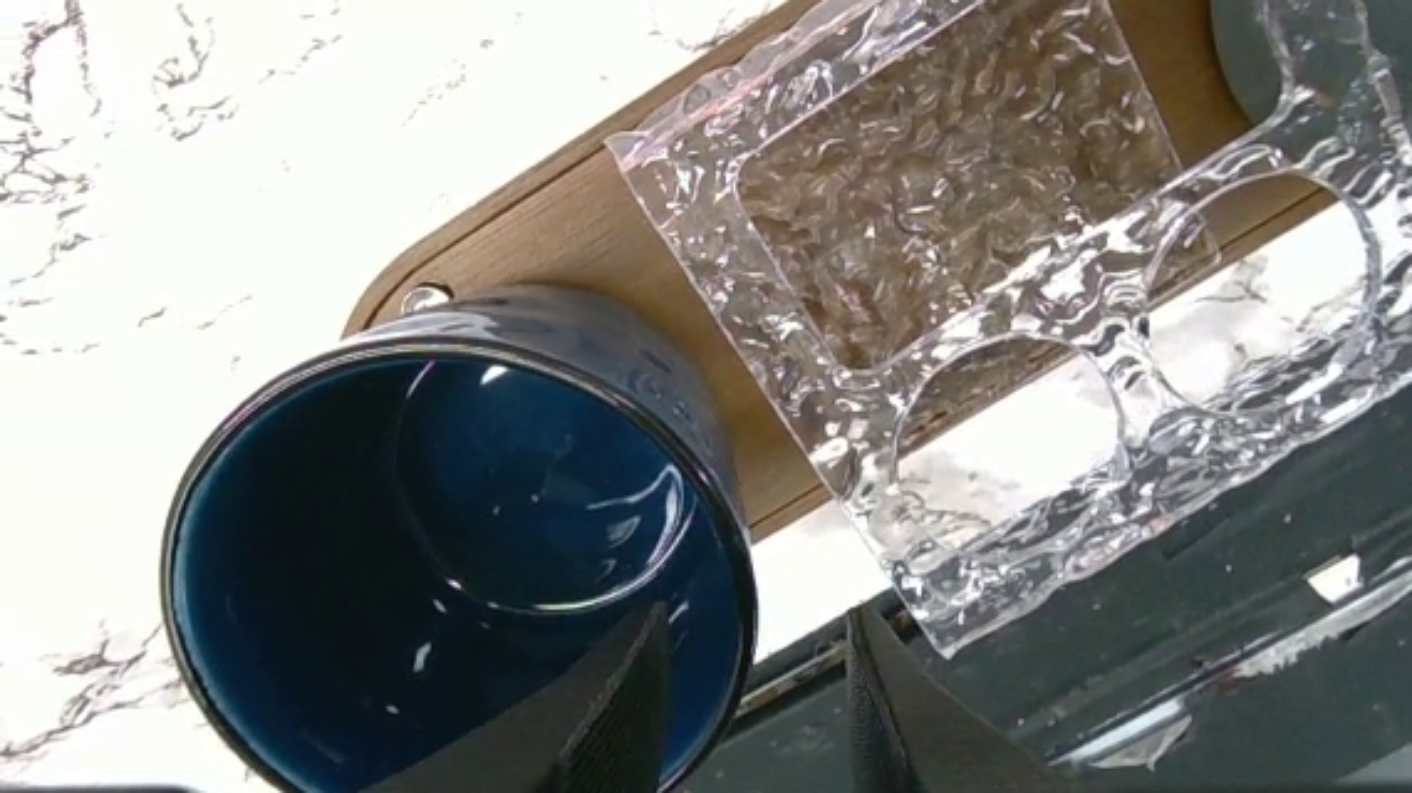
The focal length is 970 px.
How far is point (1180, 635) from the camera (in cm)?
29.8
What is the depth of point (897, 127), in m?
0.211
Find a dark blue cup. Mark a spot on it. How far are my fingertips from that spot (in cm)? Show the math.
Where the fingertips would meet: at (756, 626), depth ≈ 14.9 cm
Dark blue cup: at (442, 504), depth ≈ 22.3 cm
Forward = object depth − fingertip depth = 22.3 − 14.9 = 7.4 cm
Right of the fingertips ≈ -7.6 cm
Down from the fingertips ≈ -1.8 cm
Straight-line distance = √(forward² + right² + down²) = √(7.4² + (-7.6)² + (-1.8)²) = 10.8 cm
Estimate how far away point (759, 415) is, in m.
0.231
